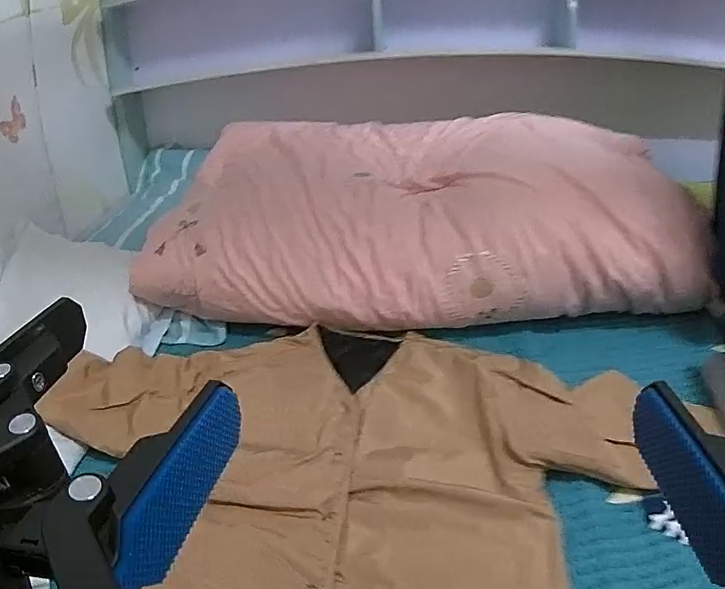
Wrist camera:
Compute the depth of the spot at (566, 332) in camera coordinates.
71.8cm
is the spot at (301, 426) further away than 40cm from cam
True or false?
true
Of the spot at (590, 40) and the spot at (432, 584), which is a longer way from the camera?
the spot at (590, 40)
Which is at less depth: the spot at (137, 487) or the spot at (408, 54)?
the spot at (137, 487)
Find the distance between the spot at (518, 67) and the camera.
115.2cm
